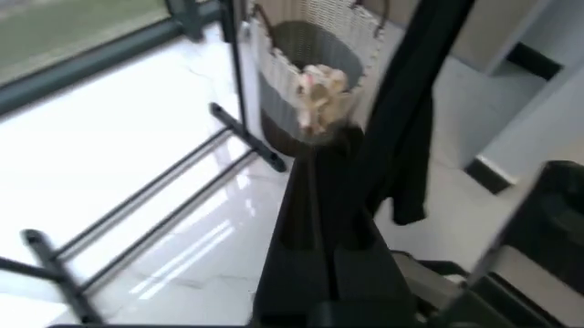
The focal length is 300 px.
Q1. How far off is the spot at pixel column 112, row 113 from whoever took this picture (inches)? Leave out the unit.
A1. 45.6

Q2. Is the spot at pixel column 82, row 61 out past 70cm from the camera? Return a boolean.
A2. true

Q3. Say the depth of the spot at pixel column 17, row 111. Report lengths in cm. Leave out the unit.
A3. 113.2

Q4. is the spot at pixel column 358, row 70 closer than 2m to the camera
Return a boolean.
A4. true

